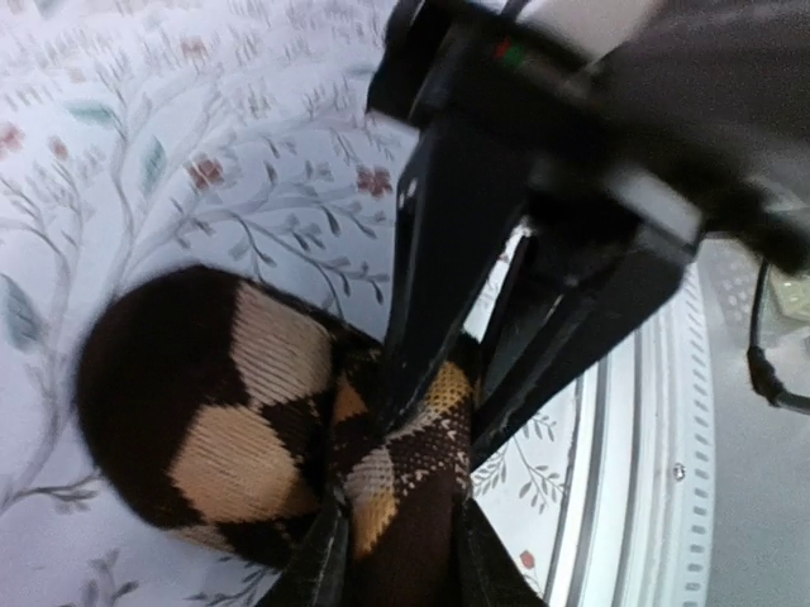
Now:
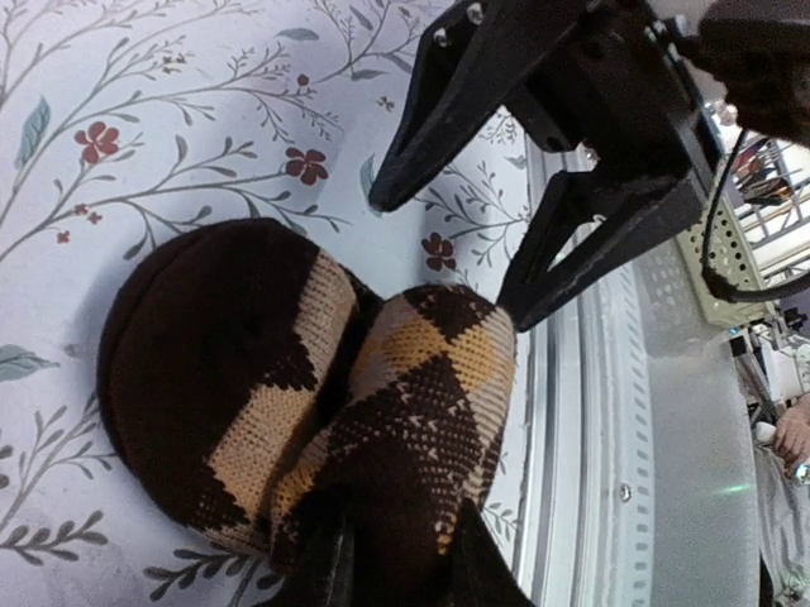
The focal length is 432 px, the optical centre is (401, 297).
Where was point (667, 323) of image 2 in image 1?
[735, 314]
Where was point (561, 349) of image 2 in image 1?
hidden
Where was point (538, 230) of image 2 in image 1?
moved
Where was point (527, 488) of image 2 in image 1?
[574, 458]
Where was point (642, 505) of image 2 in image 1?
[700, 488]
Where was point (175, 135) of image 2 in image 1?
[268, 168]
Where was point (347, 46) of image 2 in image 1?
hidden
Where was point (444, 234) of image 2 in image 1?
hidden
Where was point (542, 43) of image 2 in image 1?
moved
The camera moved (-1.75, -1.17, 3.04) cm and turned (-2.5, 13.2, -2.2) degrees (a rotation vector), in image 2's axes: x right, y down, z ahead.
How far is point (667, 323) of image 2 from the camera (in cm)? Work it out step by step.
Match in image 1: (735, 314)
Lens distortion: too large to triangulate
Estimated depth ≈ 32.5 cm
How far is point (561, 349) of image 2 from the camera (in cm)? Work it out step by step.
Match in image 1: hidden, so can't triangulate
Estimated depth ≈ 20.3 cm
